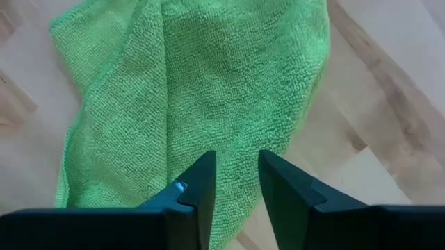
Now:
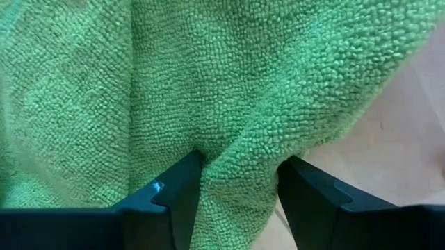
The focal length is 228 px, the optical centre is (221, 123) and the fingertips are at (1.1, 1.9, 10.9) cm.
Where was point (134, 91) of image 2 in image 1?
[168, 118]
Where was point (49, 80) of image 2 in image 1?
[118, 117]
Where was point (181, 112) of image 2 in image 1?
[196, 126]
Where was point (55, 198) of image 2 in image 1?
[117, 194]
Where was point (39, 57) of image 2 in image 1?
[112, 104]
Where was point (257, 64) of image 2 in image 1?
[241, 93]
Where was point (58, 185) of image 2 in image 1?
[123, 182]
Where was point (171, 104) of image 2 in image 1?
[190, 123]
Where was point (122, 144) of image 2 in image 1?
[163, 152]
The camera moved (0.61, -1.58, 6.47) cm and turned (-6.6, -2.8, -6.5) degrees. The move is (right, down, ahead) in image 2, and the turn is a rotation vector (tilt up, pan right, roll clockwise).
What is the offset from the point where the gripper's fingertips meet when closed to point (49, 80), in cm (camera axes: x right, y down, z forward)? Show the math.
Same point in image 1: (118, 117)
Lens distortion: small
With the camera's turn undone = (118, 117) rotated by (6.6, 2.8, 6.5) degrees = (133, 80)
Disparity in x = 133 - 49 = 84 px
Pixels from centre = 133 - 221 = -88 px
Depth = (focal length * move right - pixels from centre * move ahead) / disparity = (228 * 0.61 - (-88) * 6.47) / 84 = (139.08 - (-569.36)) / 84 = 708.44 / 84 = 8.4 cm
Right of the camera = (x - centre x) * depth / focal length = (49 - 221) * 8.4 / 228 = -6.3 cm
Down from the camera = (y - centre y) * depth / focal length = (80 - 123) * 8.4 / 228 = -1.6 cm
From the fingertips = (right, down, depth) - fingertips = (-6.3, -1.6, 8.4) - (1.1, 1.9, 10.9) = (-7.4, -3.5, -2.5) cm
Is that point where the fingertips would close? no
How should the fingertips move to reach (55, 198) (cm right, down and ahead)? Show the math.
Same point in image 1: (117, 194)
Lens distortion: small
With the camera's turn undone = (117, 194) rotated by (6.6, 2.8, 6.5) degrees = (127, 154)
Disparity in x = 127 - 55 = 72 px
Pixels from centre = 127 - 221 = -94 px
Depth = (focal length * move right - pixels from centre * move ahead) / disparity = (228 * 0.61 - (-94) * 6.47) / 72 = (139.08 - (-608.18)) / 72 = 747.26 / 72 = 10.4 cm
Right of the camera = (x - centre x) * depth / focal length = (55 - 221) * 10.4 / 228 = -7.6 cm
Down from the camera = (y - centre y) * depth / focal length = (198 - 123) * 10.4 / 228 = 3.4 cm
From the fingertips = (right, down, depth) - fingertips = (-7.6, 3.4, 10.4) - (1.1, 1.9, 10.9) = (-8.7, 1.5, -0.5) cm
Is that point where the fingertips would close? no
